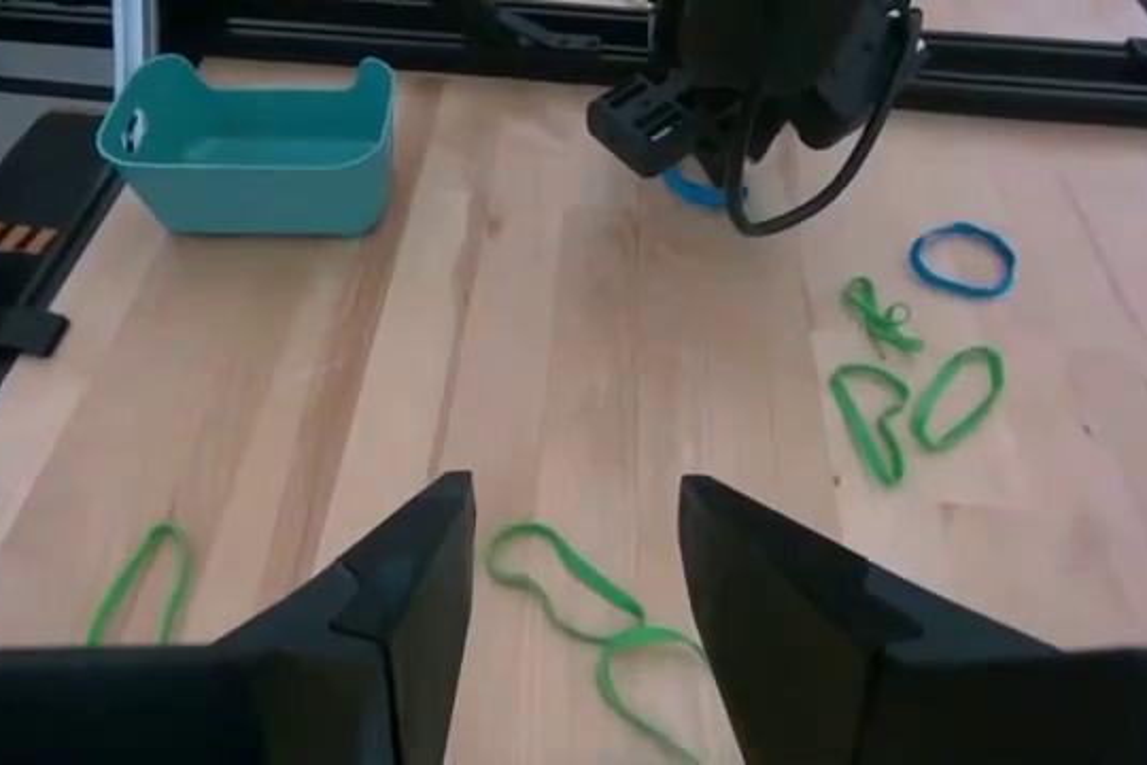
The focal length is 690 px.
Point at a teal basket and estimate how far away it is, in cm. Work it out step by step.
Location: (306, 173)
Opposite edges: (98, 144), (391, 147)
Apparent span = √((391 - 98)² + (147 - 144)²) = 293 px
Real span ≈ 15.4 cm
Distance = focal length × real span / apparent span = 690 × 15.4 / 293 = 36.3 cm
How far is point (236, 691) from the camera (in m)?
0.035
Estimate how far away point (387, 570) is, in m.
0.071
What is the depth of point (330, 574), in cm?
7.1
